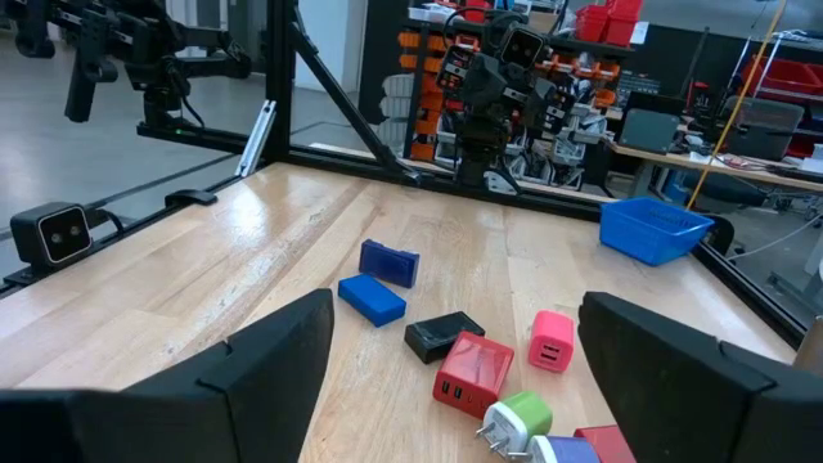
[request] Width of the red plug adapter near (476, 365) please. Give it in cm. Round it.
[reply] 4cm
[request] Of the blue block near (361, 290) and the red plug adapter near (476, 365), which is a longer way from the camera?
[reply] The blue block
